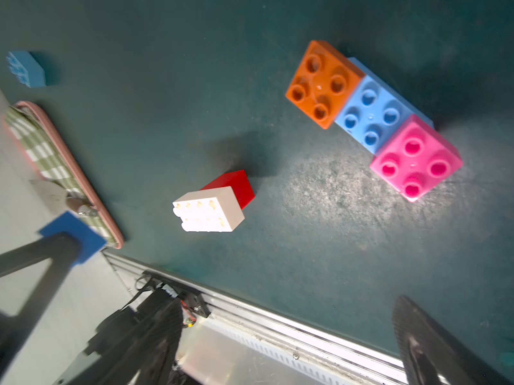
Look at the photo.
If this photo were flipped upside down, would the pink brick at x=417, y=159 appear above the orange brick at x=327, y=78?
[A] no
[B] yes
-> B
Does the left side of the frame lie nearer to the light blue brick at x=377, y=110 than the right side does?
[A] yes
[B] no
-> B
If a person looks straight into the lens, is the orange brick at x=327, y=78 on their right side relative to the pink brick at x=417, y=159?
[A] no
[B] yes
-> B
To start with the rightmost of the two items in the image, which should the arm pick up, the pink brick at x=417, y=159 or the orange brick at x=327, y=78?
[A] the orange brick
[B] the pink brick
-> B
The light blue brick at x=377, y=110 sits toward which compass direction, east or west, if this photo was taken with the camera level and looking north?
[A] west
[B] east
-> B
